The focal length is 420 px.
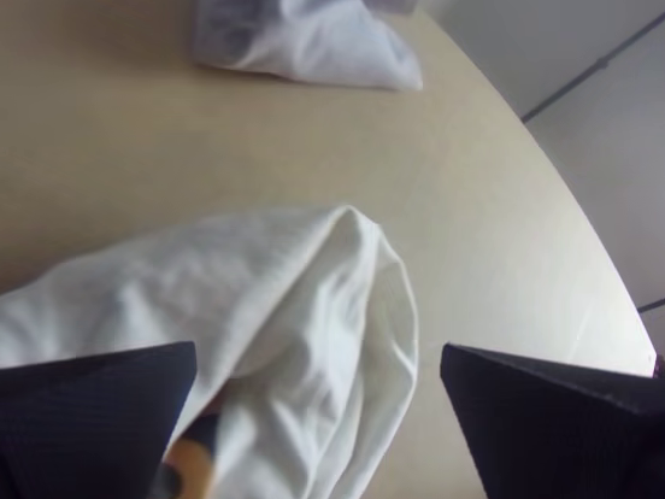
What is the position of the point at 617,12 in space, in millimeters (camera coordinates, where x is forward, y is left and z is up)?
(794, -782, 639)

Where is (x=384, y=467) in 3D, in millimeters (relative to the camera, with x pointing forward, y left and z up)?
(216, -31, -126)

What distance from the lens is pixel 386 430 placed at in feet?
0.70

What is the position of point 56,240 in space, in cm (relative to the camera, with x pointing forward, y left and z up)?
(17.8, 14.0, 0.5)

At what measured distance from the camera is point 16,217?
0.17 metres

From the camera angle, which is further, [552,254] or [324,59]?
[552,254]

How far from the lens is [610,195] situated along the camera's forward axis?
106.2cm

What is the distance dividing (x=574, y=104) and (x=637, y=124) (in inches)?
8.00

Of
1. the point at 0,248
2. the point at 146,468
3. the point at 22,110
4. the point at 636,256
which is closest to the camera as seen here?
the point at 146,468

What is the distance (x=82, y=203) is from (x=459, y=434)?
267 millimetres

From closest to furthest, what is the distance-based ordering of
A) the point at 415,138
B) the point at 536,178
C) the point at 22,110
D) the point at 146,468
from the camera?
the point at 146,468 < the point at 22,110 < the point at 415,138 < the point at 536,178

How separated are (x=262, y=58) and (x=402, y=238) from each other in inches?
6.01

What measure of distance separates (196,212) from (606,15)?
3.944 ft

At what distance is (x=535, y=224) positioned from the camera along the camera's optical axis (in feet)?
1.20

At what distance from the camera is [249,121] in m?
0.26

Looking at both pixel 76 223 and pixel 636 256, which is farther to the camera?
pixel 636 256

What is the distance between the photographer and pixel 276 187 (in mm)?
249

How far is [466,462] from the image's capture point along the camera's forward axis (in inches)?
9.53

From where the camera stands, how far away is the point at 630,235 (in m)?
1.07

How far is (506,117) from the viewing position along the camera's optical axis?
41.6cm

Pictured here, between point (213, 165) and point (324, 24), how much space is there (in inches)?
4.79

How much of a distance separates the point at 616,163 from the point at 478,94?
2.972ft

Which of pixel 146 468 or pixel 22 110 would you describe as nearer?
pixel 146 468
